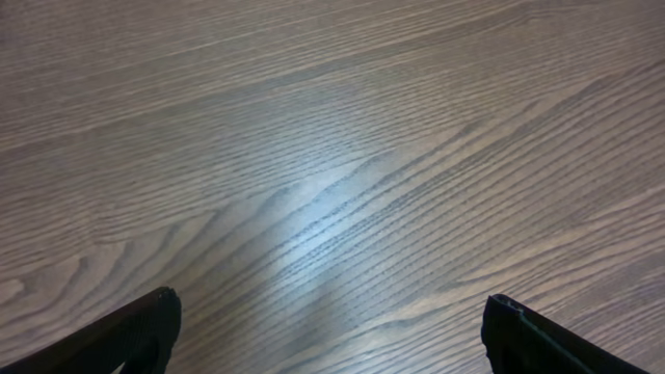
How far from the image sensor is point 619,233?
310mm

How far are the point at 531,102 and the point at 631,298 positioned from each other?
19.8 centimetres

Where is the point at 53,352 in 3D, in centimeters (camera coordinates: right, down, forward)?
(-5.0, 2.9, 5.9)

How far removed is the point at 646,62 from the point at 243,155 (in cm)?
43.1

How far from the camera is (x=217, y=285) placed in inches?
9.55

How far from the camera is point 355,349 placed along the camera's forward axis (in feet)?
0.820

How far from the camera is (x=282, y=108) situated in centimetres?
27.8

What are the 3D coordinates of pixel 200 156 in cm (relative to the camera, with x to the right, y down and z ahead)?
(-10.3, -2.4, 25.9)

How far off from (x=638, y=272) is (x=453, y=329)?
191 millimetres

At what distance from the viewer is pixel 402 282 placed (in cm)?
26.6

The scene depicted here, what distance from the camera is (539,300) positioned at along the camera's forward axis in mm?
283

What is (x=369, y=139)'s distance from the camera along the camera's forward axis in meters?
0.286

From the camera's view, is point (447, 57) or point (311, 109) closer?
point (311, 109)

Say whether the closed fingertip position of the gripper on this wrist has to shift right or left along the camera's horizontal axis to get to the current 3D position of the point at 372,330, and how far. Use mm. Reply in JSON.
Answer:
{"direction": "right", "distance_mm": 30}

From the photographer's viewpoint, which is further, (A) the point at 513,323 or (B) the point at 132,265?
(B) the point at 132,265

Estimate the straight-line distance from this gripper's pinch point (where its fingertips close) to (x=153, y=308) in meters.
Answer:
0.045

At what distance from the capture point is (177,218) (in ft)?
0.810

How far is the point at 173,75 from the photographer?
0.879 feet

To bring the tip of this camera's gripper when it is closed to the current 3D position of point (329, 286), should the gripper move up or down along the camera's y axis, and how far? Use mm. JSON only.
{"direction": "down", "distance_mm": 41}

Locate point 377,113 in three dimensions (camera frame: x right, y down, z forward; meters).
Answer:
(0.038, -0.064, 0.292)

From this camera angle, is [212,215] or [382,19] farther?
[382,19]

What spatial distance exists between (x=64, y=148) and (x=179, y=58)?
0.107 m

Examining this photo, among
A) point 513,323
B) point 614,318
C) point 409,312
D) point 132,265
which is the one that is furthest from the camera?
point 614,318

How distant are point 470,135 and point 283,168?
170mm

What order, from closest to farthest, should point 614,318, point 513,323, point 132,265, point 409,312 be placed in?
point 513,323 < point 132,265 < point 409,312 < point 614,318

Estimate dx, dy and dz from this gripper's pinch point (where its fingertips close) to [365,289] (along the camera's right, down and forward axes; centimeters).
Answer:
(2.5, 4.4, 16.5)

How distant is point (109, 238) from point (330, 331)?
0.564ft
